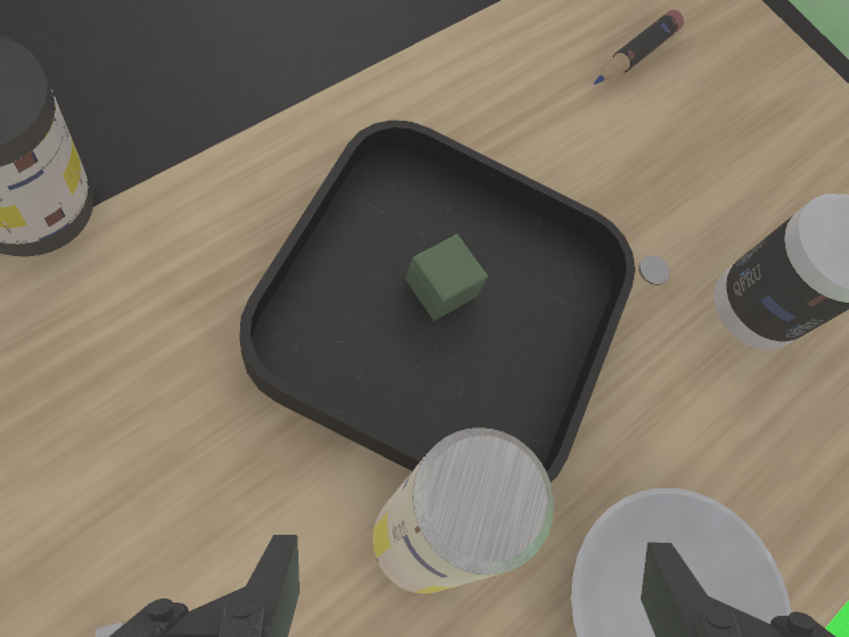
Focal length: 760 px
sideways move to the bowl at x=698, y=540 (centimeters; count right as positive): +13.6
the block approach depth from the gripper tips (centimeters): 26.3
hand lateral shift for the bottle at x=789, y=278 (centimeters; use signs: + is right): +18.8
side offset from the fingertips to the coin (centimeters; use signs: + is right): +13.2
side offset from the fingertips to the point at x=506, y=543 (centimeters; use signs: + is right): +1.7
